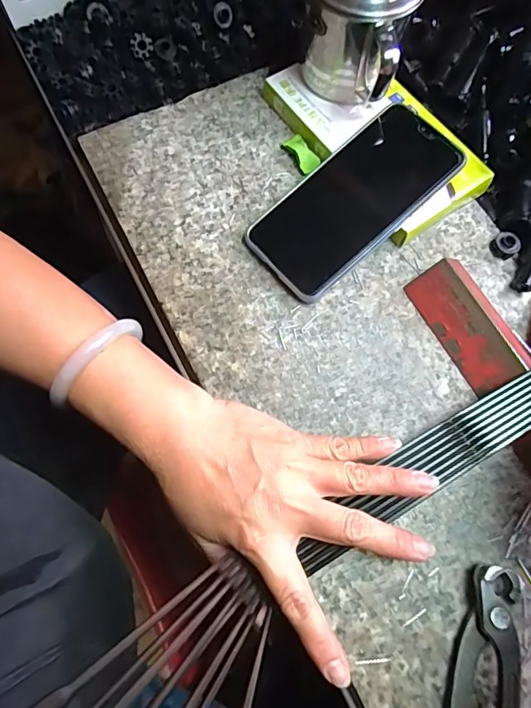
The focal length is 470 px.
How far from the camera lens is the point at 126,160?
368 millimetres

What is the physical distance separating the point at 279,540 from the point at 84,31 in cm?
43.8

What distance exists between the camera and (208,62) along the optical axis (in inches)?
15.49

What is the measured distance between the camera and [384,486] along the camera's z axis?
0.918 feet

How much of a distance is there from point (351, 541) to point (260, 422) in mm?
82

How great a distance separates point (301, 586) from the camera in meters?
0.260

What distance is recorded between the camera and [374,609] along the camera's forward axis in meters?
0.284

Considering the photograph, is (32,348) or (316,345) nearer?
(32,348)

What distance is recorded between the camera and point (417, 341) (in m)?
0.334

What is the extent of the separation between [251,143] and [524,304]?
0.245m

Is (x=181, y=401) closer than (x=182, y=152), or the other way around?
(x=181, y=401)

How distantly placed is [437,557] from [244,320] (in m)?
0.193

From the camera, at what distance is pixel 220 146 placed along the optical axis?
1.233 ft

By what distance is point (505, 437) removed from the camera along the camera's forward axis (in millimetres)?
290

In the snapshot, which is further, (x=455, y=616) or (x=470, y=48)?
(x=470, y=48)

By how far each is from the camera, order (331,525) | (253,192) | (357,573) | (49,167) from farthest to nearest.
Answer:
(49,167) → (253,192) → (357,573) → (331,525)

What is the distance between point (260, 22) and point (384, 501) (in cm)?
40.2

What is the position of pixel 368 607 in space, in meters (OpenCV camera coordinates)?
(0.060, 0.147, 0.284)

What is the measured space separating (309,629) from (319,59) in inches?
15.22

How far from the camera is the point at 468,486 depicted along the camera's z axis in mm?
307

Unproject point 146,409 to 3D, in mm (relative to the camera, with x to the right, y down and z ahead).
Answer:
(-69, 31, 273)

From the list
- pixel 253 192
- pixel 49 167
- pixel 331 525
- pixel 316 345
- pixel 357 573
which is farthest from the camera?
pixel 49 167

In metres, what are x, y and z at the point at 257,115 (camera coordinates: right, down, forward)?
(-0.007, -0.202, 0.388)
